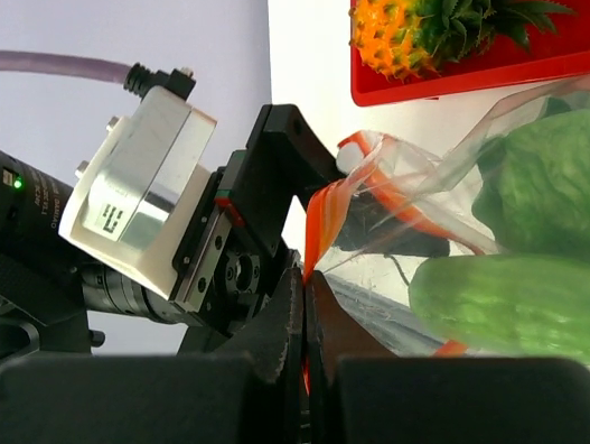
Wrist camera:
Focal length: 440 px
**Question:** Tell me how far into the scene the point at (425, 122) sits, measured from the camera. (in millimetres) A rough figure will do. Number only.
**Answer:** 468

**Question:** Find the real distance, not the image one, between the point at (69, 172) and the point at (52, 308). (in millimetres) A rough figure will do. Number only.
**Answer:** 596

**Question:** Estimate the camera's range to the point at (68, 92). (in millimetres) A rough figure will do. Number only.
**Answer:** 729

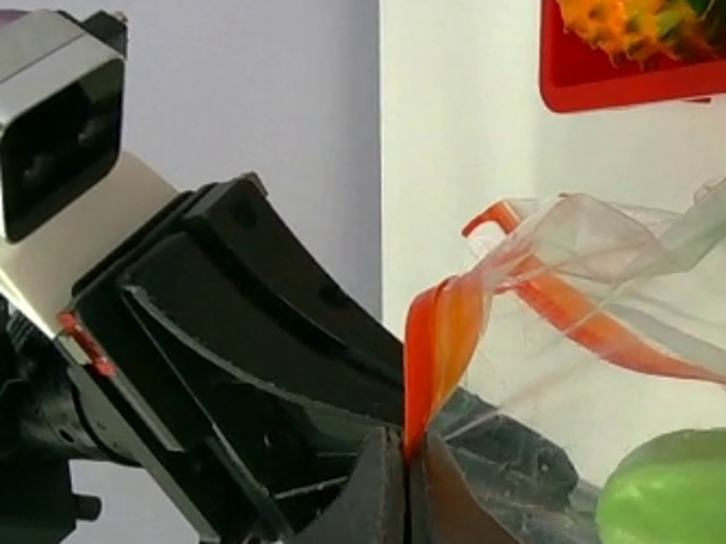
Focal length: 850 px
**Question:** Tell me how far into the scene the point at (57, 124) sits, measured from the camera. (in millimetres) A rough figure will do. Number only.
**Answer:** 205

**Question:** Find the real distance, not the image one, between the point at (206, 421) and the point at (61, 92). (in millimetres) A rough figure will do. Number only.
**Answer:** 91

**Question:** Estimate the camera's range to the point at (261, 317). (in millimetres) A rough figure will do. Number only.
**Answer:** 222

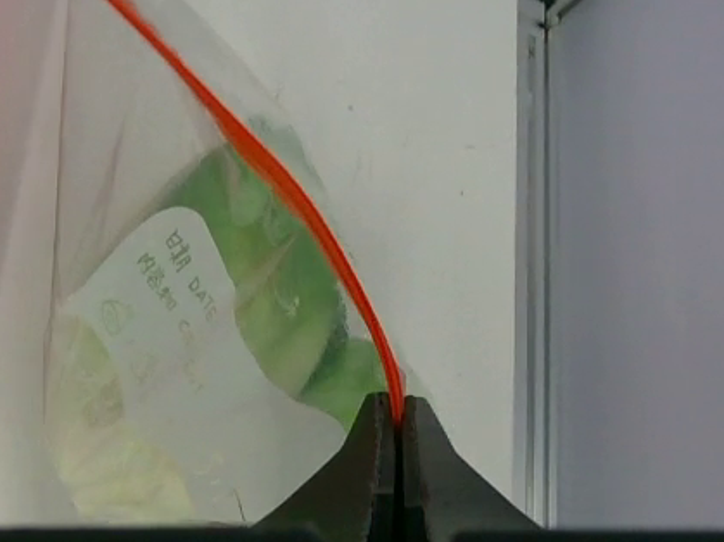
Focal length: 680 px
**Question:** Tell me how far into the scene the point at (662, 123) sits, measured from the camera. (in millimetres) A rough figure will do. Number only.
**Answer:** 549

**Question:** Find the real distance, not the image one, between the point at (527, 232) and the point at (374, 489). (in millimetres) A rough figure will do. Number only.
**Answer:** 545

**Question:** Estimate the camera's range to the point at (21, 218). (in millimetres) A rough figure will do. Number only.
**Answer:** 440

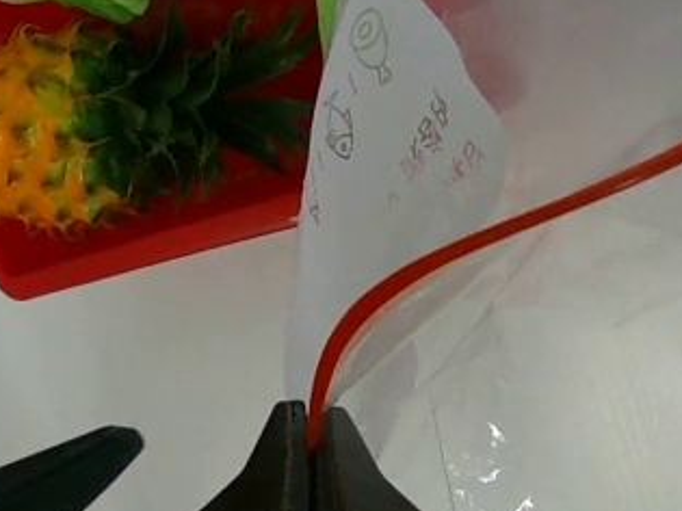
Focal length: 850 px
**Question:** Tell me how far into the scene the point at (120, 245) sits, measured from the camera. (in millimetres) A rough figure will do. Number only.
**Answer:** 385

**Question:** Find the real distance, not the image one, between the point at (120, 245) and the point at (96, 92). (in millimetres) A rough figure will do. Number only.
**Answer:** 68

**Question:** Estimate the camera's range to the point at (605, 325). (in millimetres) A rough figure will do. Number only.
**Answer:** 354

